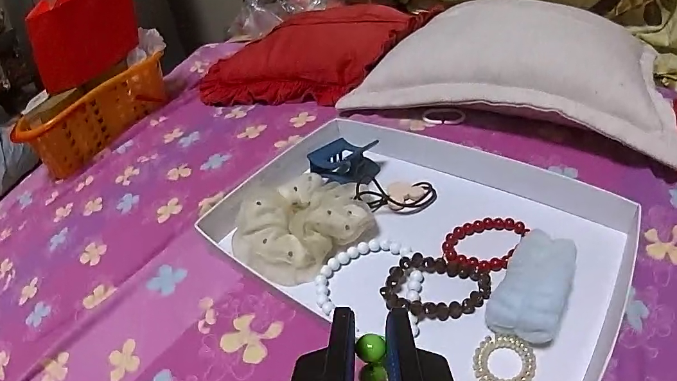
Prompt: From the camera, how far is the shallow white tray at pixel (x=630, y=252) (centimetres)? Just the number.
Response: 25.2

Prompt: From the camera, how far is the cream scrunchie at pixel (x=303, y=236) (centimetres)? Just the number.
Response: 30.7

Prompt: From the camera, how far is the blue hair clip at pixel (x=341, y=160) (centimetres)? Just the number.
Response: 39.6

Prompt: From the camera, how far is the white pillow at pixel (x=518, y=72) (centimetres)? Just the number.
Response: 38.8

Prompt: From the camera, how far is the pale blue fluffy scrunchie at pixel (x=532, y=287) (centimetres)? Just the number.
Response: 23.0

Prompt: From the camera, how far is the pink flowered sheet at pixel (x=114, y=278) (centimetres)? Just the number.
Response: 34.8

